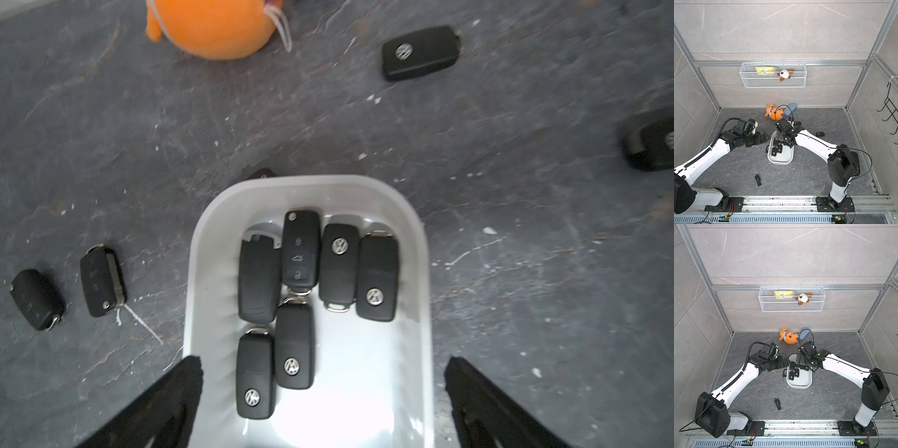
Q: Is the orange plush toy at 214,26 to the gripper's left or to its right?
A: left
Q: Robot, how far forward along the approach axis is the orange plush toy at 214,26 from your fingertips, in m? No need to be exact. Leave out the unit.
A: 0.18
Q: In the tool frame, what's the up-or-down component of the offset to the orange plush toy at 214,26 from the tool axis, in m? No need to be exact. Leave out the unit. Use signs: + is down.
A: -0.13
